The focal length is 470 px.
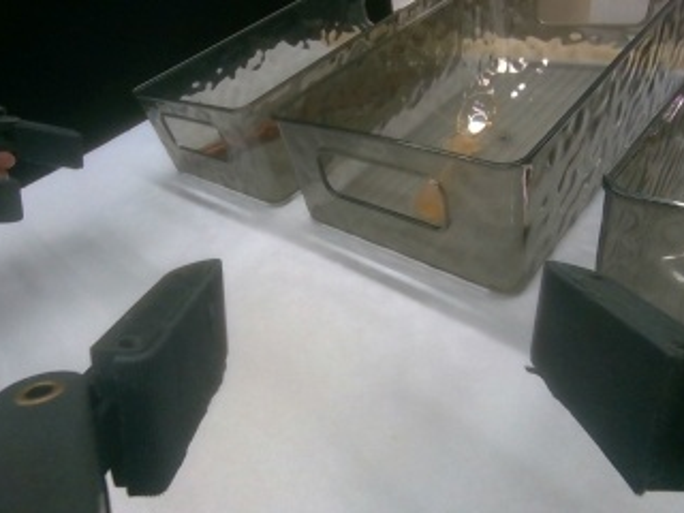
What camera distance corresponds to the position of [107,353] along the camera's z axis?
6.4 centimetres

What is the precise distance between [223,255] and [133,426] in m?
0.25

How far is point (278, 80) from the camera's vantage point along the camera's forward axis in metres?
0.48

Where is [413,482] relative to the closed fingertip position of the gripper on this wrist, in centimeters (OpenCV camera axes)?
(2.0, 7.7, 6.3)

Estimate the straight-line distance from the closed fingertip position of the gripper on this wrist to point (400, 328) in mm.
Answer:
122

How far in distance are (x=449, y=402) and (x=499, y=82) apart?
30.0 cm

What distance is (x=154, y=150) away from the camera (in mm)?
467

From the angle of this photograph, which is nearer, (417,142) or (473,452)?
(473,452)

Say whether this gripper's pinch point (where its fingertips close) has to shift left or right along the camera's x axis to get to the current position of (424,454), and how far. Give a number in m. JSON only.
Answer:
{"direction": "right", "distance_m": 0.025}

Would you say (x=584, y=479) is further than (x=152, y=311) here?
Yes

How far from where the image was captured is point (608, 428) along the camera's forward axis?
7.7 cm

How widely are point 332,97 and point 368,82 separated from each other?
0.04 meters

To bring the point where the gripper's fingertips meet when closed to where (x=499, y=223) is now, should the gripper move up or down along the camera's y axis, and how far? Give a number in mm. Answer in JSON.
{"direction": "up", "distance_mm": 23}

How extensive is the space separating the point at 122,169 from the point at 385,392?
0.37m

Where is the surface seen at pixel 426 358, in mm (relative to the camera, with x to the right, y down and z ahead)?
(39, 47, 213)

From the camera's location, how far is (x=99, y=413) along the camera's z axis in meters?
0.06

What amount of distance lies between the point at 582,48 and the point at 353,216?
26.0 cm

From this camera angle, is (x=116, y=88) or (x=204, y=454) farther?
(x=116, y=88)

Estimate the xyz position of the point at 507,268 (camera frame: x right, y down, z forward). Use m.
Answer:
(0.076, 0.005, 0.215)

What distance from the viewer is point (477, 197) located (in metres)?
0.20

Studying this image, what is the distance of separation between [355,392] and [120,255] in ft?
0.73

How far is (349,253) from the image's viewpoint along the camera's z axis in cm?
27.9

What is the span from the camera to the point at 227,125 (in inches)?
11.95

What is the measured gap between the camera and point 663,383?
0.216ft

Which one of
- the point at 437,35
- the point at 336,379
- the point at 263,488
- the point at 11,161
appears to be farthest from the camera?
the point at 437,35

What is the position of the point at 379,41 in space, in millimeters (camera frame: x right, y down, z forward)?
(28, -159, 344)

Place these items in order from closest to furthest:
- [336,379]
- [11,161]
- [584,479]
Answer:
[584,479]
[336,379]
[11,161]
